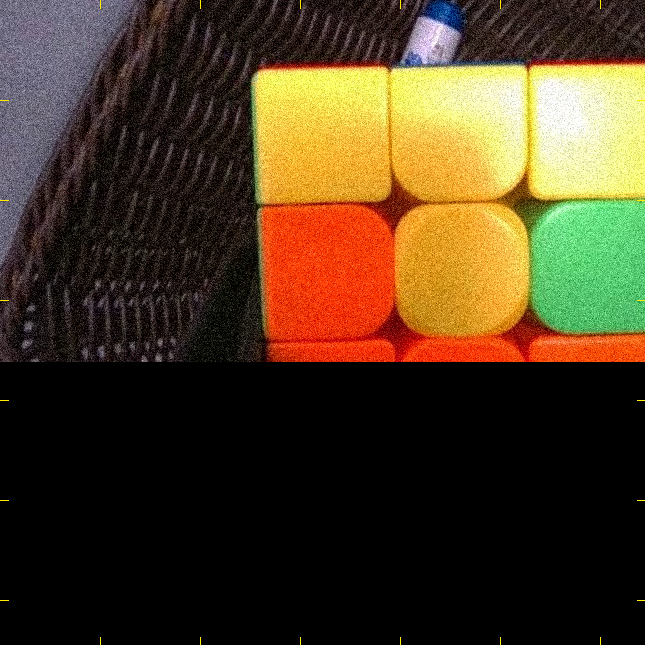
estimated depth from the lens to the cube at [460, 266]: 0.105m.
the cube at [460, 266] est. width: 0.021m.
